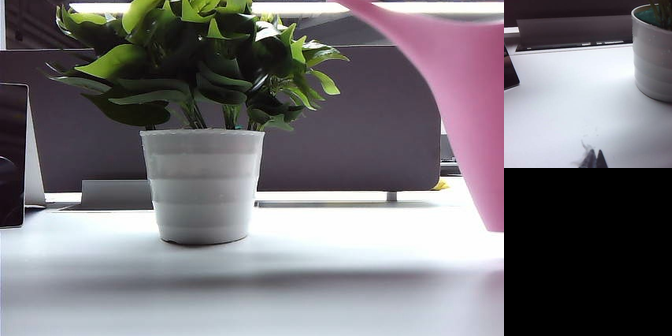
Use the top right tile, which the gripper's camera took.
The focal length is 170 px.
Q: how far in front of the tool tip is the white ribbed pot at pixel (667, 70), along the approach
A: 170 millimetres more.
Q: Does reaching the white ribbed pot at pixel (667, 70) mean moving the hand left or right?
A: Should be right.
